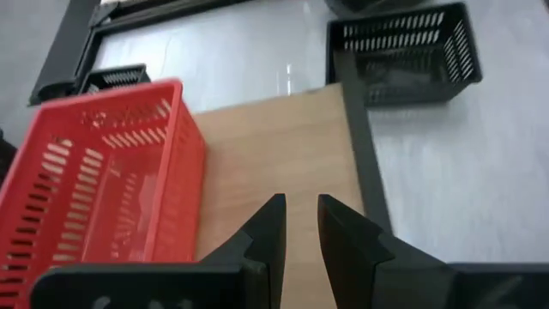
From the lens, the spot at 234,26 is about 47.3cm away.
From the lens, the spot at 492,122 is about 30.7cm away.
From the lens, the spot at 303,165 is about 18.6cm away.
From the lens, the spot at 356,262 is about 6.6cm away.
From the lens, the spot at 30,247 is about 18.6cm away.
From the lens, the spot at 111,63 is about 51.9cm away.
